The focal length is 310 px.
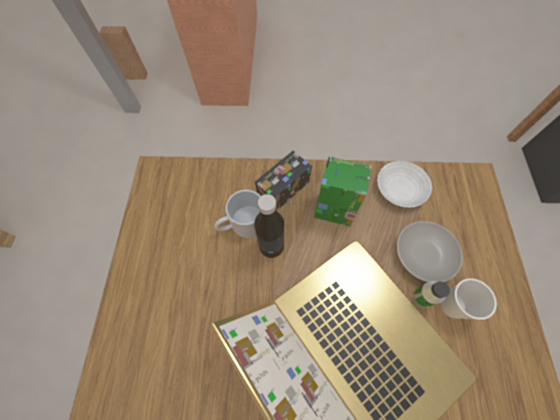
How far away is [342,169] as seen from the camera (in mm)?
626

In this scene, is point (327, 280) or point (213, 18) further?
point (213, 18)

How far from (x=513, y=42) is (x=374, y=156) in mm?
1310

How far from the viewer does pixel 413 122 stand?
5.628ft

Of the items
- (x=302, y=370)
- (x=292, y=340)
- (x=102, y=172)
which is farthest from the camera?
(x=102, y=172)

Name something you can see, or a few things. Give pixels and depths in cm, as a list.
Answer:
- bottle (430, 294): 61.0 cm
- bowl (404, 184): 79.7 cm
- box (342, 191): 61.6 cm

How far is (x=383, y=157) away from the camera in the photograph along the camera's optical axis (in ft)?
5.32

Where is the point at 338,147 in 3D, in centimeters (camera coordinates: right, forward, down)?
(30.9, 165.2, -33.2)

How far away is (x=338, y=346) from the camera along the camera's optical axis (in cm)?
63.0

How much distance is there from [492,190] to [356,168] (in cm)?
42.1

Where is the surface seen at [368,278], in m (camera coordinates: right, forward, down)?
(0.196, 0.688, 0.152)

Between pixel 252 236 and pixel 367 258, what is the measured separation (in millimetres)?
272

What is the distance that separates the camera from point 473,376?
60.5 centimetres

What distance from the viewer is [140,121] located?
1.74 meters

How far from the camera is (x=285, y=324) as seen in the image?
633mm

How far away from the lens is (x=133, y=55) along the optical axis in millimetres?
1723

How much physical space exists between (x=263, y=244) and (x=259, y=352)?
0.21 meters

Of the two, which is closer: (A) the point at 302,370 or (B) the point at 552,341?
(A) the point at 302,370
